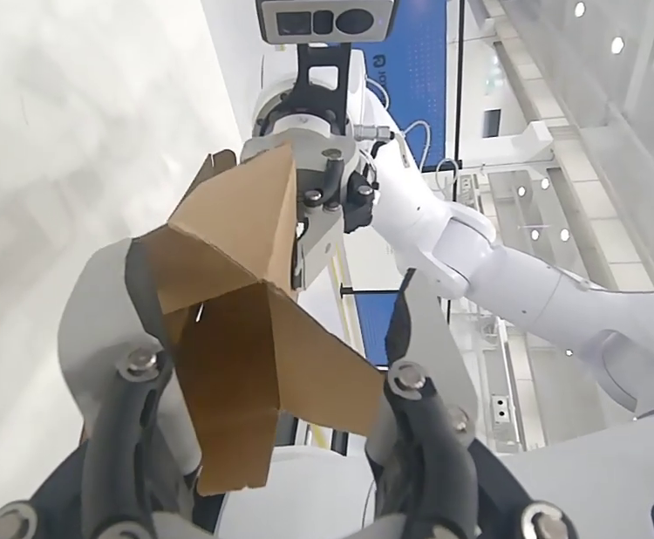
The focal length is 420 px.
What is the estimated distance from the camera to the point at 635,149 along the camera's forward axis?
4817 mm

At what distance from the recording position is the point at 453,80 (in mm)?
3104

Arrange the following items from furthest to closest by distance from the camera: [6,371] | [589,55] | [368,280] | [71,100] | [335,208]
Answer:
[589,55], [368,280], [71,100], [6,371], [335,208]

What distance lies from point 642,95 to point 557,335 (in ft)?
18.29

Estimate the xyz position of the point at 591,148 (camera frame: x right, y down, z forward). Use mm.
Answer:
(3297, -1506, 5455)

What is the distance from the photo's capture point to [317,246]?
19.8cm

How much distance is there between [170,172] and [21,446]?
0.981 ft

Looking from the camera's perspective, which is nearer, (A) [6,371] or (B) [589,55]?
(A) [6,371]

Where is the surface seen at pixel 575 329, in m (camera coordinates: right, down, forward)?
(0.296, 0.071, 0.520)

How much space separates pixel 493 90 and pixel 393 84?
3.98 m

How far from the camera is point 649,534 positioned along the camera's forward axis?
32.7 cm

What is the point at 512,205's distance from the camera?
6.17m

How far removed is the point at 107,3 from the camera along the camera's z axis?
340mm

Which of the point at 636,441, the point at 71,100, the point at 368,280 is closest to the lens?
the point at 71,100

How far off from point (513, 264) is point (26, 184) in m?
0.51

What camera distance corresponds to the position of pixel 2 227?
0.24m

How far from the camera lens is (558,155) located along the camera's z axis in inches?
222.26

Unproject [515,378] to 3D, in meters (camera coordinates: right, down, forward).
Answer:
(2.384, 1.376, 5.463)

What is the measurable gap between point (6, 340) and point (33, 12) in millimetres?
225

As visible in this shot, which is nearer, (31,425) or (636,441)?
(31,425)

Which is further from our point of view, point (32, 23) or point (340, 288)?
point (340, 288)

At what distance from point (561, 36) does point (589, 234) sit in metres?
2.79

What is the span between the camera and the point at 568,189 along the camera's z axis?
18.372 feet
